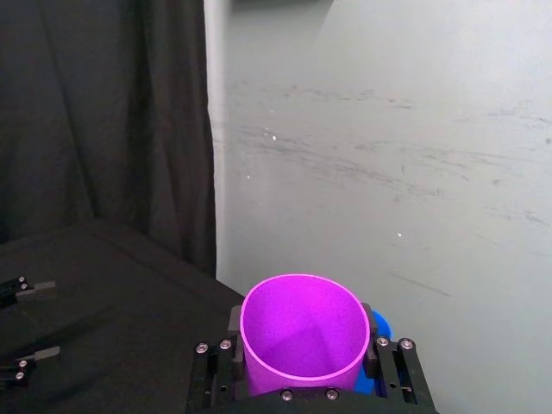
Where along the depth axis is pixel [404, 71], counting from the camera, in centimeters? 56.3 centimeters.
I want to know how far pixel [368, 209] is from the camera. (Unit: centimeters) 68.2 centimeters.
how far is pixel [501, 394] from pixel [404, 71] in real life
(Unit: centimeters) 60.3 centimeters.
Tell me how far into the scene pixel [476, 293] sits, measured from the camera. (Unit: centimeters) 58.9 centimeters.
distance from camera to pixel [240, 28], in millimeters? 766 millimeters.
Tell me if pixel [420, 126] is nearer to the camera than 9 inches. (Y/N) N.
